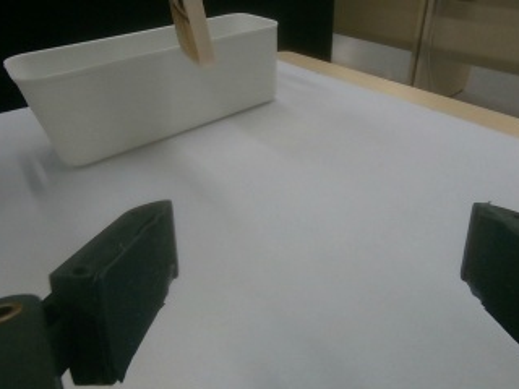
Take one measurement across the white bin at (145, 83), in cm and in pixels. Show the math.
Actual size ≈ 26.3 cm
Edges: (36, 116), (276, 31)
Apparent size = sqrt((276 - 36)^2 + (116 - 31)^2) = 255 px
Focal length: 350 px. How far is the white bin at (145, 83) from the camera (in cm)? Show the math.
Distance = focal length * actual size / apparent size = 350 * 26.3 / 255 = 36.1 cm
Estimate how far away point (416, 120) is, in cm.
40.9
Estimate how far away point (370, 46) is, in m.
2.315
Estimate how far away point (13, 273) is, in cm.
24.9
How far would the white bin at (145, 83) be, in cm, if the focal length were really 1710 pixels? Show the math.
Distance = focal length * actual size / apparent size = 1710 * 26.3 / 255 = 176.4 cm
